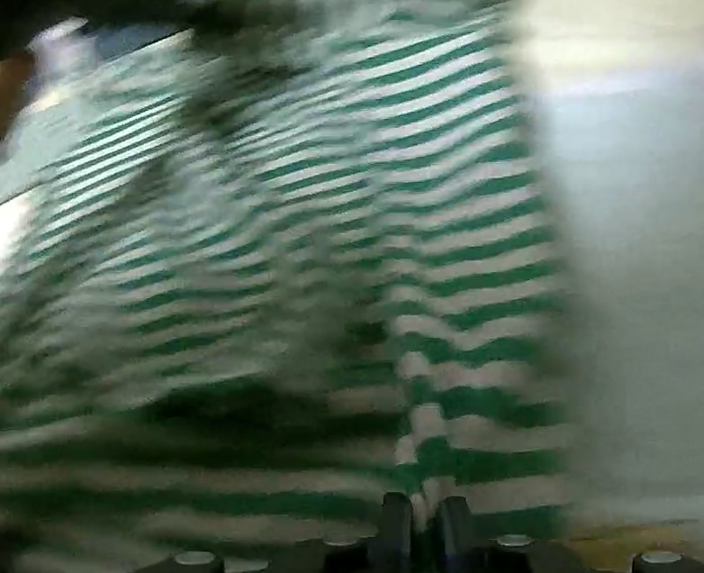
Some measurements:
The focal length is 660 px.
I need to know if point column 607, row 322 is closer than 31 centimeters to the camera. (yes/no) yes
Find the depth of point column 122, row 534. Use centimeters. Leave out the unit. 23.8
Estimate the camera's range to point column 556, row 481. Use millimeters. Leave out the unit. 189
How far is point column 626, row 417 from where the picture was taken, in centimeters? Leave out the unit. 19.3
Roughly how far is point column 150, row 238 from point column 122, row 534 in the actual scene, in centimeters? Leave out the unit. 17.7
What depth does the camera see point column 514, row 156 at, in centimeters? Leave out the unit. 29.4
